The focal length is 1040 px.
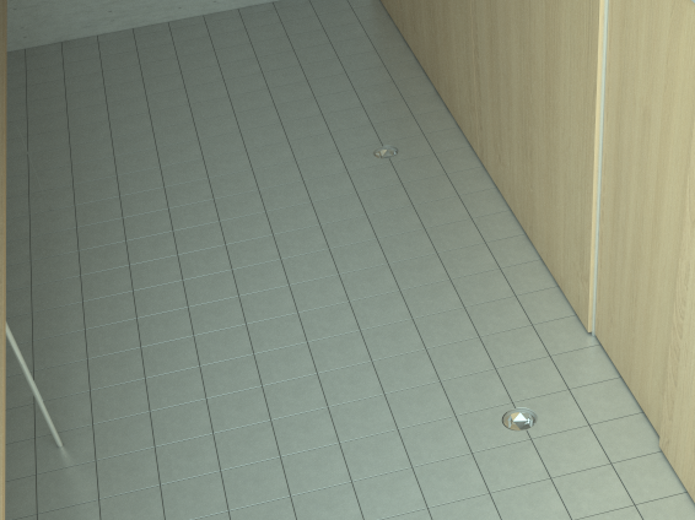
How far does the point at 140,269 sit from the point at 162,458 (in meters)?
1.97

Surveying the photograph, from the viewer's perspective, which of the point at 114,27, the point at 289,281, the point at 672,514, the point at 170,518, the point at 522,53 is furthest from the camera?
the point at 114,27

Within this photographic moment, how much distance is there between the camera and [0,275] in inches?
228

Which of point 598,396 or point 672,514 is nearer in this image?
point 672,514

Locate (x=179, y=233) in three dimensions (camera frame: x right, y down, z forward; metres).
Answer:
(-1.13, -0.14, 7.76)

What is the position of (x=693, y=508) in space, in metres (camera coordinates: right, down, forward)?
(1.66, 1.11, 4.87)

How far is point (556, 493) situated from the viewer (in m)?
5.08

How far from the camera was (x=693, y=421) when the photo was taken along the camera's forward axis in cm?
478

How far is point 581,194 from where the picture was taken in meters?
5.94

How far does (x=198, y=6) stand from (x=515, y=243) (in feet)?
16.5

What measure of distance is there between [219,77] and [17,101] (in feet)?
5.53

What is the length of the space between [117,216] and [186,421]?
8.11ft

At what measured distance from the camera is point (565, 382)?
5832 mm

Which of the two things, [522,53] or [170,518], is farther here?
[522,53]

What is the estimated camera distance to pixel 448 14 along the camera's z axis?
8.26m

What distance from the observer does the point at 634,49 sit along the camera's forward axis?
5049mm

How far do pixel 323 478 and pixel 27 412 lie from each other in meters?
1.90

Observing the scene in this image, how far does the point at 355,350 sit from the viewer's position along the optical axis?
6343mm

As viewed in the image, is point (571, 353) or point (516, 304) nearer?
point (571, 353)

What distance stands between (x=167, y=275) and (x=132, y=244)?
0.52 metres

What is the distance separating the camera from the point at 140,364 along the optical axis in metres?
6.50

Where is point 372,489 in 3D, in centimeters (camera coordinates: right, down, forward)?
(11, 111, 529)

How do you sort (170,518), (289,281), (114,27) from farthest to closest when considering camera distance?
1. (114,27)
2. (289,281)
3. (170,518)
